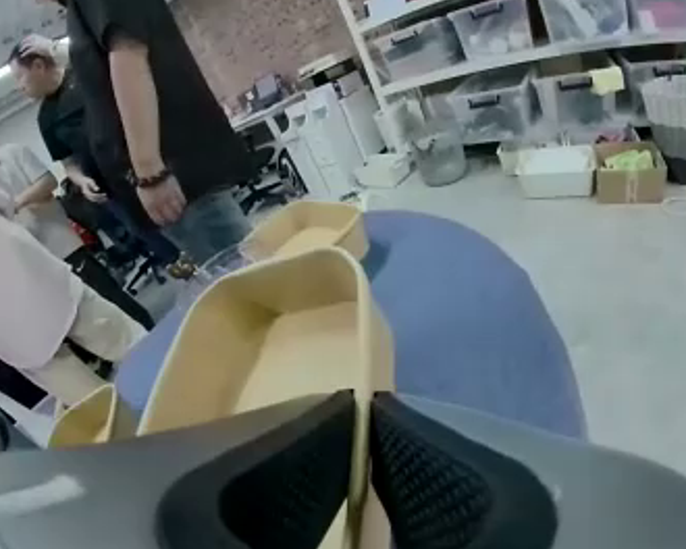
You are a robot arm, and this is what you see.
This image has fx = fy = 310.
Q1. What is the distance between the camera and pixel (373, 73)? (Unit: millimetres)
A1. About 1712 millimetres.

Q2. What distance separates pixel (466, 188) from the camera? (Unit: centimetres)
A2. About 160.3 centimetres.

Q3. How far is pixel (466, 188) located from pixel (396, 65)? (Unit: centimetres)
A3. About 84.9 centimetres.

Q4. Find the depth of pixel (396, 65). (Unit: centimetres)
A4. About 160.1 centimetres.

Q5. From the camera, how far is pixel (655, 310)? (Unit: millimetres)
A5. About 676 millimetres.

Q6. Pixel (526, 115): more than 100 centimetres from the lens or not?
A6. Yes.

